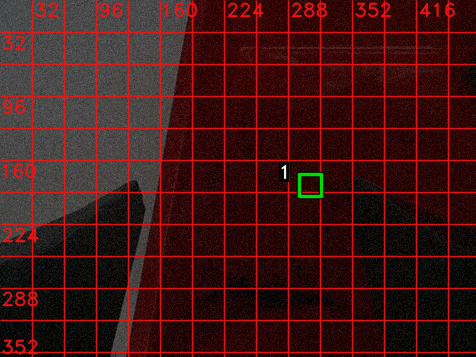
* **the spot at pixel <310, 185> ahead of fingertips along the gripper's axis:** 4 centimeters
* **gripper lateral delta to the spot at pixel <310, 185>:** right by 4 centimeters
